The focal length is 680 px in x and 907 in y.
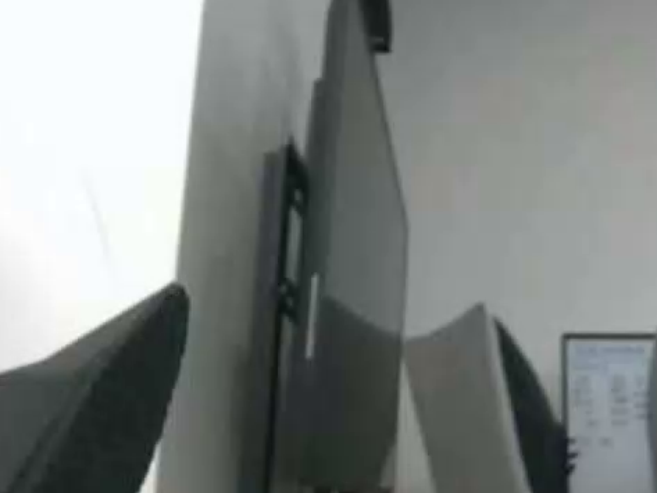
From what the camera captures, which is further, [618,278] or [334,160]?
[618,278]

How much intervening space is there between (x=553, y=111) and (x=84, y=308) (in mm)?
2946

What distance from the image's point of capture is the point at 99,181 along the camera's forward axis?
1.024 m

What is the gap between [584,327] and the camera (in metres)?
3.174

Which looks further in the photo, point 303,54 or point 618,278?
point 618,278

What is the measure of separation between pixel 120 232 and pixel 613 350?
231.0 cm

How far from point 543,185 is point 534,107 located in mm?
328

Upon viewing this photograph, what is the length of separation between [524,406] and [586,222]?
171.6 cm

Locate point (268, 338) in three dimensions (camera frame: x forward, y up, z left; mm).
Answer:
(1056, -107, 88)

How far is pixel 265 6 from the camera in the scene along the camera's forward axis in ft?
4.336

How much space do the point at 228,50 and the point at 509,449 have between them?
1.072 m

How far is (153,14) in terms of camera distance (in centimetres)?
106.2

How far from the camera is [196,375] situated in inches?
40.12

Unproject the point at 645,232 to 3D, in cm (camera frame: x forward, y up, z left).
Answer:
(319.9, 5.6, -157.6)

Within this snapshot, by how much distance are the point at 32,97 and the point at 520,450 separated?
1.303m

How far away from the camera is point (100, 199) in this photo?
1.018 metres

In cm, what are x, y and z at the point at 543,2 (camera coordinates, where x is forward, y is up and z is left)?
(359.6, 98.9, -116.7)

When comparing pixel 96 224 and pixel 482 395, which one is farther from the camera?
pixel 482 395

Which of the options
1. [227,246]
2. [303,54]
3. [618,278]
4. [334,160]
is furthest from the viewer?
[618,278]

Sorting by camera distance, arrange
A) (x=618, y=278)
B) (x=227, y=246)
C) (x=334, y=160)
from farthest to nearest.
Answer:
(x=618, y=278)
(x=227, y=246)
(x=334, y=160)

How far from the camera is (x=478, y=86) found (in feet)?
11.716

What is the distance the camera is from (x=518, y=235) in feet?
10.970

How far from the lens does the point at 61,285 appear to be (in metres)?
1.002
